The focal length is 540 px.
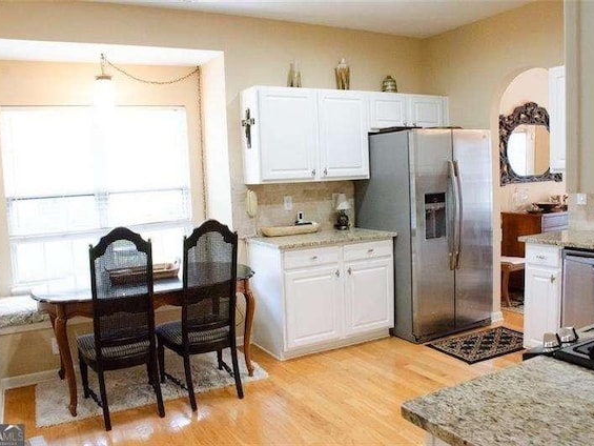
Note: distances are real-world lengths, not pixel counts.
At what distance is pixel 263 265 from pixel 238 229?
0.41 metres

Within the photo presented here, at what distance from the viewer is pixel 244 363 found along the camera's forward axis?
413 centimetres

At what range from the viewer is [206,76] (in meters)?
4.76

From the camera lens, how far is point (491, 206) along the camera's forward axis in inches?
189

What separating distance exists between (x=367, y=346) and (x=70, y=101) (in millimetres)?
3152

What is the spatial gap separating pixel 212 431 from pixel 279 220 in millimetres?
2079

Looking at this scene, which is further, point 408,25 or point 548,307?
point 408,25

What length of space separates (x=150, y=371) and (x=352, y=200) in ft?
7.95

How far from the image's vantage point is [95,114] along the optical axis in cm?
450

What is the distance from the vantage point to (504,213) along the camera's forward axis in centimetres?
616

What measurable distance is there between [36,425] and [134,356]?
0.70m

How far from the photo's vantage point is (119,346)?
10.5ft

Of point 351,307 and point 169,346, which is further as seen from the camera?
point 351,307

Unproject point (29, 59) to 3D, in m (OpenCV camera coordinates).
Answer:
(-2.09, -1.28, 4.21)

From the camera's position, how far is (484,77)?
4.88m

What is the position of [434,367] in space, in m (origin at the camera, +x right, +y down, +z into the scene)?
(1.00, 1.05, 3.91)

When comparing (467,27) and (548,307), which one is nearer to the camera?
(548,307)

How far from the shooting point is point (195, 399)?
3395 mm

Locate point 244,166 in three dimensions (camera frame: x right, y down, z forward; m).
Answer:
(-0.44, -0.47, 4.49)

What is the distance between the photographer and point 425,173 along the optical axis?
14.3 feet

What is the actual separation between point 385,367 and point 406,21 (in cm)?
298
